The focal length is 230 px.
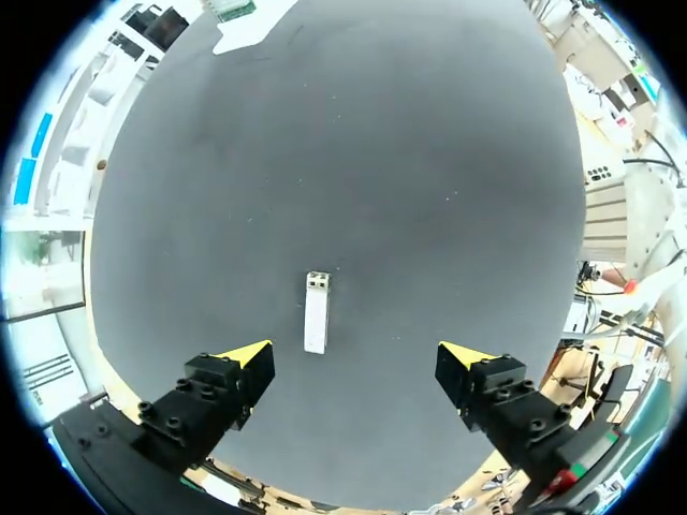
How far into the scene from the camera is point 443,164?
0.141 metres

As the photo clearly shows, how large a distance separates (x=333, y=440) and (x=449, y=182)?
0.744 ft

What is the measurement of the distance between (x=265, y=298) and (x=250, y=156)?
0.370ft

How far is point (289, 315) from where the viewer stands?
15.2 centimetres

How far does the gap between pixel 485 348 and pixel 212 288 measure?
0.220m

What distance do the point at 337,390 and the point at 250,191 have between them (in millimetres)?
164

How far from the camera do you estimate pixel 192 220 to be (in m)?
0.158

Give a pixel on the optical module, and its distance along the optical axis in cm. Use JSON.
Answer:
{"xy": [317, 311], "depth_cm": 14.3}

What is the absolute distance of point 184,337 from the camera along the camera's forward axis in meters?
0.162

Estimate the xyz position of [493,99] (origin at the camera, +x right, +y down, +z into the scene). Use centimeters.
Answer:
(12.5, -14.6, 13.3)

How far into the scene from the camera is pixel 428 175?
0.142 metres

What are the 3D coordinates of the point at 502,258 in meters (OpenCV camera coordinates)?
(0.108, -0.003, 0.139)

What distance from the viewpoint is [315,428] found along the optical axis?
0.152m

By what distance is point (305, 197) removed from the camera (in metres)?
0.150

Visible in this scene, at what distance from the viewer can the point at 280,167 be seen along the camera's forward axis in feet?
0.494
